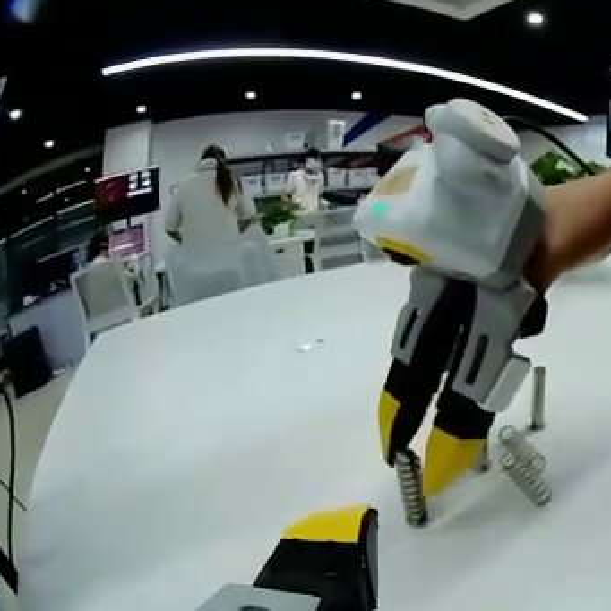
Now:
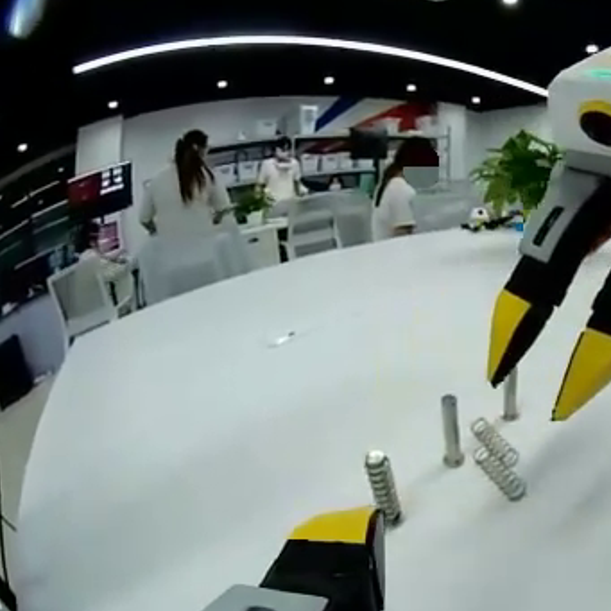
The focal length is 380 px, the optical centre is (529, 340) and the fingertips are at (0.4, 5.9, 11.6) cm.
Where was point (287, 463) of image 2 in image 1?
[308, 464]
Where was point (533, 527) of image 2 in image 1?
[557, 531]
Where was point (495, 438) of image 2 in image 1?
[522, 445]
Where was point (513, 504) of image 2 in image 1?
[538, 509]
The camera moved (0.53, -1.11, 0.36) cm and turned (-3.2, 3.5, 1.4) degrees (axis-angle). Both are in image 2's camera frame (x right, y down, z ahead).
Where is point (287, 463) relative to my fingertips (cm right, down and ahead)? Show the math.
Match in image 1: (308, 464)
Lens distortion: too large to triangulate
Estimated depth ≈ 25.4 cm
Right of the camera ≈ -19.8 cm
Down from the camera ≈ 10.1 cm
From the fingertips = (right, down, depth) − fingertips = (-19.8, 10.1, 25.4) − (0.4, 5.9, 11.6) = (-20.2, 4.2, 13.8) cm
Is that point where the fingertips would close? no
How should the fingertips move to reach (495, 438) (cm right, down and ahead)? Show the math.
Match in image 1: (522, 445)
Lens distortion: small
With the camera's turn undone = (522, 445) rotated by (3.2, -3.5, -1.4) degrees = (501, 423)
Shift in y = 423 − 438 = -15 px
Pixels from centre = 423 − 340 = 83 px
Depth = (focal length × move down − pixels from centre × move ahead) / shift = (380 × (-1.11) − 83 × 0.36) / (-15) = (-421.8 − 29.88) / (-15) = -451.68 / (-15) = 30.1 cm
Right of the camera ≈ -2.8 cm
Down from the camera ≈ 8.0 cm
From the fingertips = (right, down, depth) − fingertips = (-2.8, 8.0, 30.1) − (0.4, 5.9, 11.6) = (-3.2, 2.1, 18.5) cm
Is that point where the fingertips would close? no
